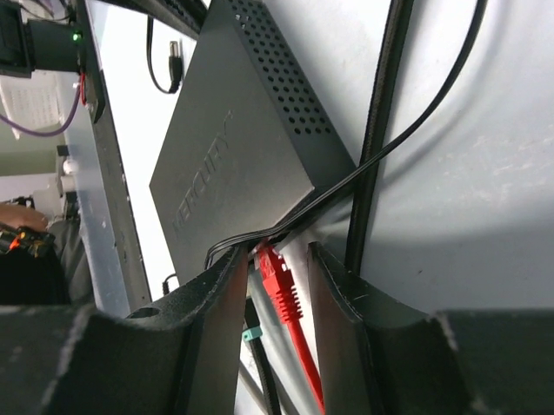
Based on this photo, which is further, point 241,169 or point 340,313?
point 241,169

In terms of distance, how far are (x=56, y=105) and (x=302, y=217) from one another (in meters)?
1.055

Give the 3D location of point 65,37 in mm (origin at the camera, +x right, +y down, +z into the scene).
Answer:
(-286, -230, 459)

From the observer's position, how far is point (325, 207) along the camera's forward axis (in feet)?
0.472

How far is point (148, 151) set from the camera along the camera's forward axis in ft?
1.130

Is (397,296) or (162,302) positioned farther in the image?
(397,296)

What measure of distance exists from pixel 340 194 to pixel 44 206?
1.215 metres

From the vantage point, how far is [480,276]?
3.87 inches

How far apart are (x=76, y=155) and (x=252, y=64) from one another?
30.31 inches

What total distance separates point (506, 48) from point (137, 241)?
416 mm

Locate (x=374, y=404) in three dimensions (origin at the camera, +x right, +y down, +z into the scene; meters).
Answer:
(0.017, 0.034, 0.058)

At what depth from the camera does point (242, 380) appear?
0.752ft

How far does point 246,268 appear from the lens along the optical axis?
0.469 feet

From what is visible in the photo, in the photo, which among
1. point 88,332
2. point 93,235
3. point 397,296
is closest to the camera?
point 88,332

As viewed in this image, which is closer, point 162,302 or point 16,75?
point 162,302

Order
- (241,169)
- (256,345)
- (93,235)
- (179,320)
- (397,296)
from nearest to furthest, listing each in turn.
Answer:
(179,320)
(397,296)
(241,169)
(256,345)
(93,235)

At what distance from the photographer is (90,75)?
0.472m

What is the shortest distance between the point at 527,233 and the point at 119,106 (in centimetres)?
43.8

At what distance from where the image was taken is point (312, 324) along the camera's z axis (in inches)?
6.51

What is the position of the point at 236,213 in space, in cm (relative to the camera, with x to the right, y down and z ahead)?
(-1.9, 0.3, 16.0)

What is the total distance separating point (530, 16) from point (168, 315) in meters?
0.109

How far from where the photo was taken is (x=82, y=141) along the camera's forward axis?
67.2 centimetres

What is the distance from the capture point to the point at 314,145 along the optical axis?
4.99 inches
